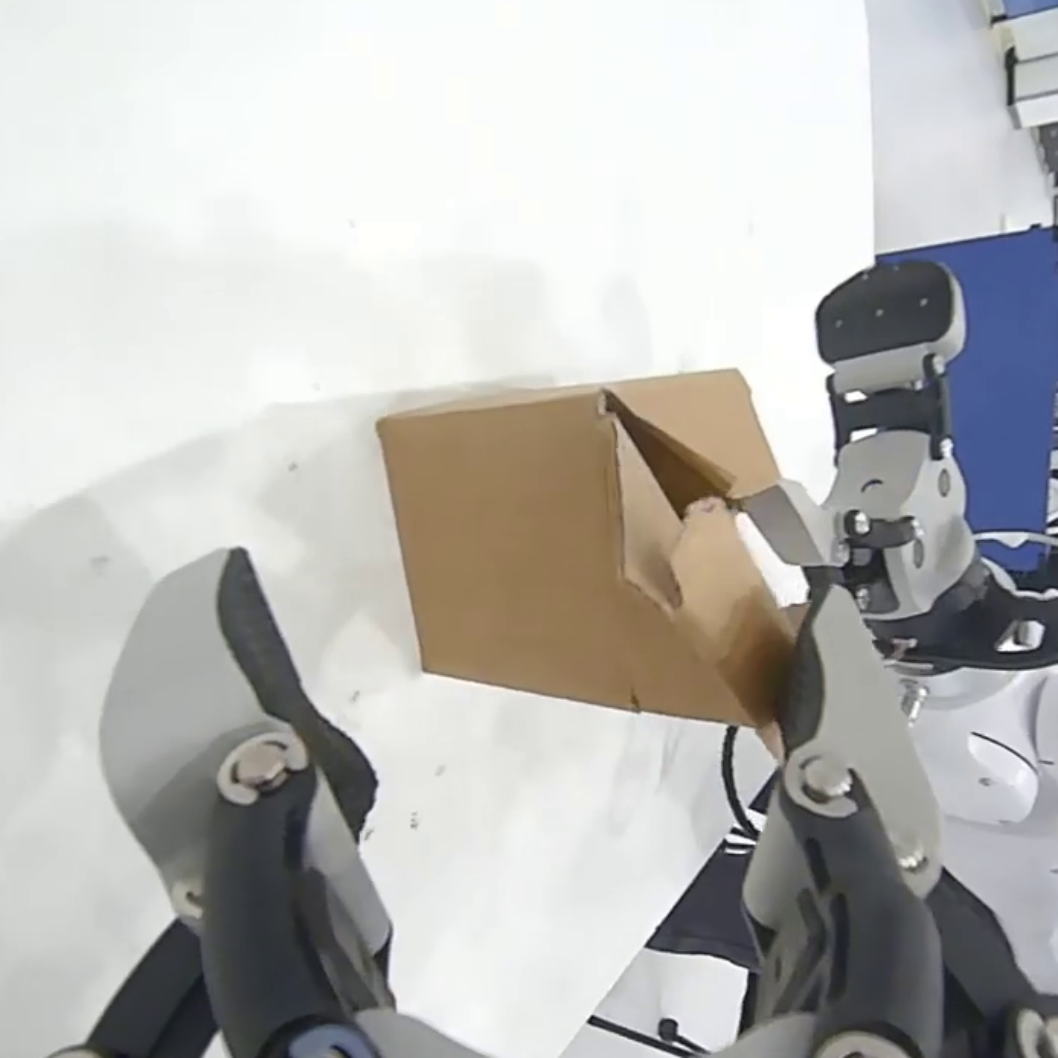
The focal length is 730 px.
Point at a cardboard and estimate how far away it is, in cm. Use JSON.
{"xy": [572, 552], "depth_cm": 18.2}
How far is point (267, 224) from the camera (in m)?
0.179
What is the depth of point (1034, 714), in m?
0.358
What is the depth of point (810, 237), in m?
0.516
